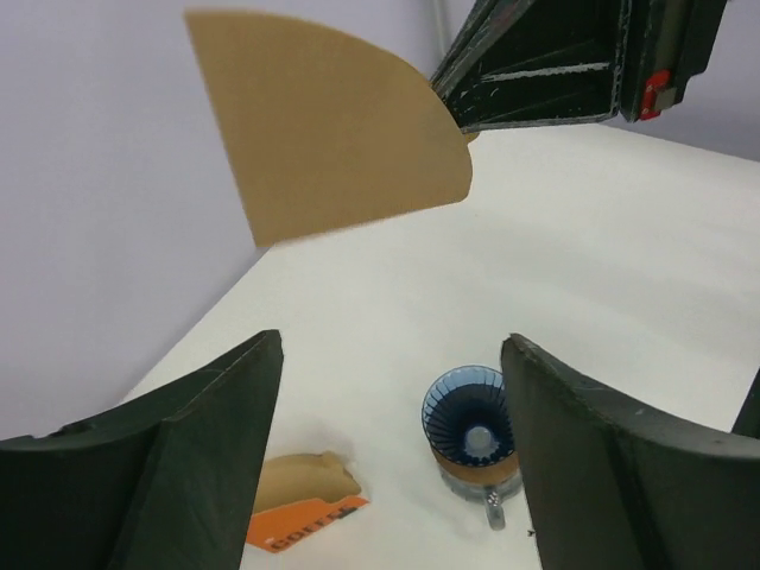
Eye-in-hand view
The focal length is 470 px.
**gripper to the dripper seen at <468, 431>: go left or go right?
(a) right
(b) left**
a

**So how far away from us is the dripper seen at <468, 431> in this picture?
(a) 10.7 centimetres
(b) 49.0 centimetres
(c) 29.5 centimetres
(d) 17.8 centimetres**
b

